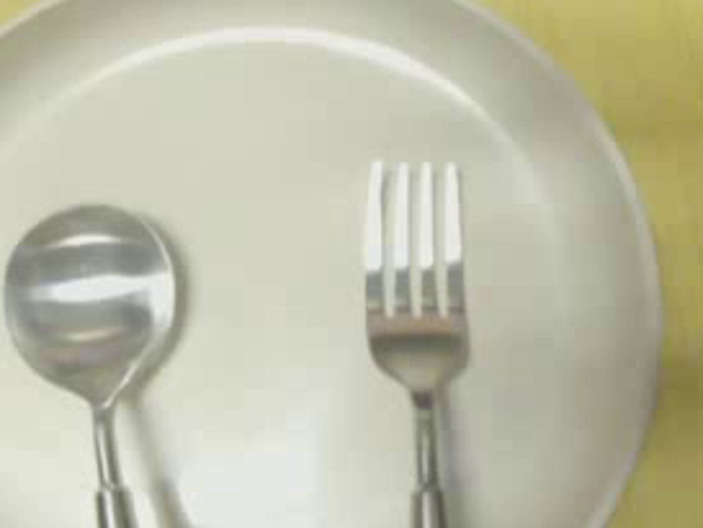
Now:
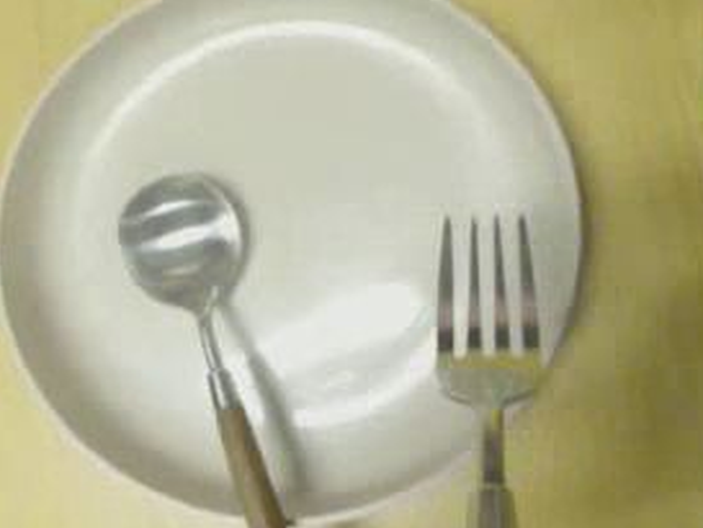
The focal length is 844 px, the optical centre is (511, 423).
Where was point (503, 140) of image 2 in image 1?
[546, 212]
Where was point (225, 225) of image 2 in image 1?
[155, 284]
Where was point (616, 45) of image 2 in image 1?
[678, 124]
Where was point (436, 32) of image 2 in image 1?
[480, 64]
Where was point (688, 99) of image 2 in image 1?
out of view
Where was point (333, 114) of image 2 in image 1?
[324, 153]
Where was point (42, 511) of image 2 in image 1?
out of view
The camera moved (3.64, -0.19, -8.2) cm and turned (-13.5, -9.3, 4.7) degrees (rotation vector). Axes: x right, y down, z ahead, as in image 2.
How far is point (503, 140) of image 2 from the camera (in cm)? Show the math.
Same point in image 1: (546, 212)
Lens distortion: too large to triangulate
Depth by eye: about 26.5 cm
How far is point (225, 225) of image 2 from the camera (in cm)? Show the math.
Same point in image 1: (155, 284)
Lens distortion: too large to triangulate
Depth by eye: about 26.7 cm
